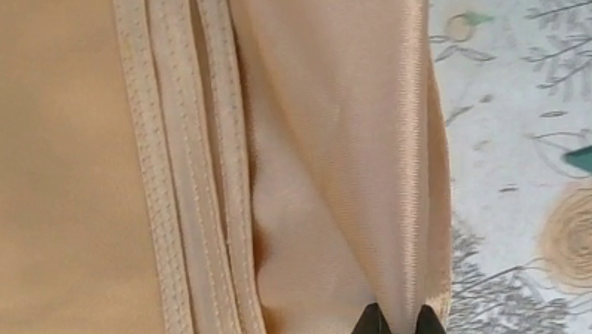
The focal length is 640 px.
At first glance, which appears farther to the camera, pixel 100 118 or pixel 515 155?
pixel 515 155

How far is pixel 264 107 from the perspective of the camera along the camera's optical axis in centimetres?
18.0

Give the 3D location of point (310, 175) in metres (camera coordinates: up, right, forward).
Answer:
(-0.003, 0.005, 0.178)

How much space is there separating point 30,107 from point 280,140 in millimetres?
64

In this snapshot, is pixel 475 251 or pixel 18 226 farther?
pixel 475 251

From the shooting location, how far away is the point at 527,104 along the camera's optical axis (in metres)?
0.199

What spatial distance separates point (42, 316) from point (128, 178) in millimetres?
48

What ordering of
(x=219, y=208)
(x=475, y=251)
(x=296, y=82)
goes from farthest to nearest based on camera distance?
(x=475, y=251) > (x=219, y=208) > (x=296, y=82)

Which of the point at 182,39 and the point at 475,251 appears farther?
the point at 475,251

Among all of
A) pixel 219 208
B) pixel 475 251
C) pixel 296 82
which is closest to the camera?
pixel 296 82

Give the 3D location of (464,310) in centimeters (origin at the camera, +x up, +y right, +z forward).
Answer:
(-5.0, 5.8, 21.3)

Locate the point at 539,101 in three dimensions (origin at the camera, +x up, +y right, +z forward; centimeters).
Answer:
(2.2, 7.8, 19.9)

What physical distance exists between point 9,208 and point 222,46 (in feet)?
0.234

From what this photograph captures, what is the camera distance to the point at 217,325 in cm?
19.2

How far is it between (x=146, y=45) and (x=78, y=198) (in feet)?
0.149

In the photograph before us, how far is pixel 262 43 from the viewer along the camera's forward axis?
172mm

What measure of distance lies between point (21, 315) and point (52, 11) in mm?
84

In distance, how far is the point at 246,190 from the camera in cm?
18.4

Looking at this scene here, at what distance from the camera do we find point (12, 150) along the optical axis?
0.183 m

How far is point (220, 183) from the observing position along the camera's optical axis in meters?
0.185

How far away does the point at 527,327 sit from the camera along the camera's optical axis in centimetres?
21.8

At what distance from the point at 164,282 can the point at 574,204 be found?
13.6 cm

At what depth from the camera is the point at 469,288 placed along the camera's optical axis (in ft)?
0.694
